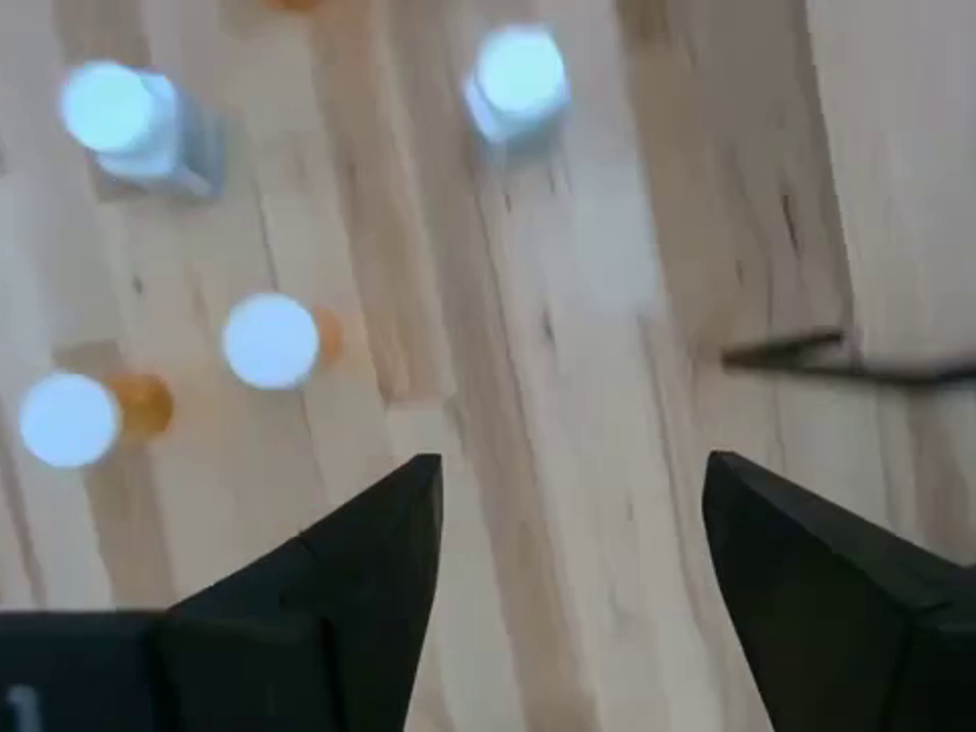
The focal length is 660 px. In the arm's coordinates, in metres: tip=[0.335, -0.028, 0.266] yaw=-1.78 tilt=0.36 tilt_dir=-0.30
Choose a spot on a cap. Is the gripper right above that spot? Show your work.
Cap: pixel (106, 102)
Spot straight below the gripper: (517, 403)
Gap right in the picture ≈ -0.184 m
Gap up in the picture ≈ 0.136 m
Picture right, in the arm's axes = (cos(yaw), sin(yaw)) = (cos(-1.78), sin(-1.78)) = (-0.208, -0.978)
Picture up, in the arm's axes = (-sin(yaw), cos(yaw)) = (0.978, -0.208)
Move = gap right × picture right + gap up × picture up = -0.184 × (-0.208, -0.978) + 0.136 × (0.978, -0.208) = (0.171, 0.152) m
Target = tip + move = (0.335, -0.028) + (0.171, 0.152) = (0.506, 0.124) m
Distance to move = √(0.171² + 0.152²) = 0.229 m
Lined up (within 0.02 m)? 0.229 ≥ 0.02, so no
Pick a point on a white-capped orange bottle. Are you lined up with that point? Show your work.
White-capped orange bottle: pixel (88, 415)
Spot straight below the gripper: (517, 403)
Gap right in the picture ≈ -0.207 m
Gap up in the picture ≈ -0.003 m
Picture right, in the arm's axes = (cos(yaw), sin(yaw)) = (cos(-1.78), sin(-1.78)) = (-0.208, -0.978)
Picture up, in the arm's axes = (-sin(yaw), cos(yaw)) = (0.978, -0.208)
Move = gap right × picture right + gap up × picture up = -0.207 × (-0.208, -0.978) + (-0.003) × (0.978, -0.208) = (0.040, 0.203) m
Target = tip + move = (0.335, -0.028) + (0.040, 0.203) = (0.375, 0.175) m
Distance to move = √(0.040² + 0.203²) = 0.207 m
Lined up (within 0.02 m)? 0.207 ≥ 0.02, so no
